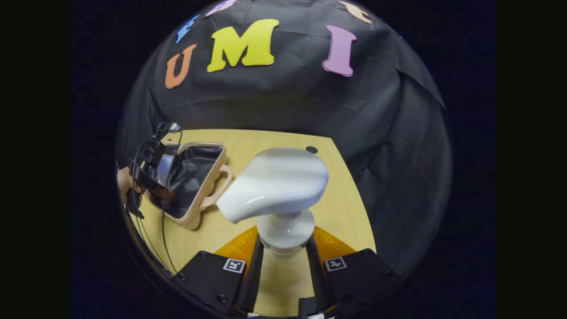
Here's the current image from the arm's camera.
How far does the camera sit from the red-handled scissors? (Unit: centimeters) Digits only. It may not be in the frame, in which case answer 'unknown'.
unknown

Where in the image do you see the white pump bottle, and how far from the camera (in centimeters)? It may not be in the frame, in which case answer 'unknown'.
(274, 183), 6.7 cm

Tell me which of the wooden table at (345, 212) and the point at (196, 156) is more distant from the lens. It may not be in the frame, in which case answer 'unknown'.
point at (196, 156)

